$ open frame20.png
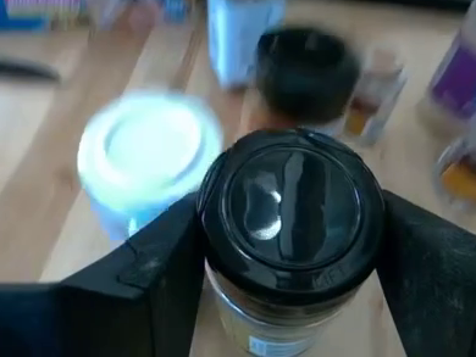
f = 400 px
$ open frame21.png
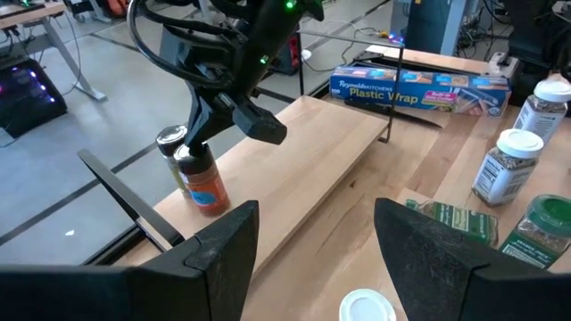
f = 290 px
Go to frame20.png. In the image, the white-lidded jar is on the left.
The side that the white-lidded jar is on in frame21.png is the right.
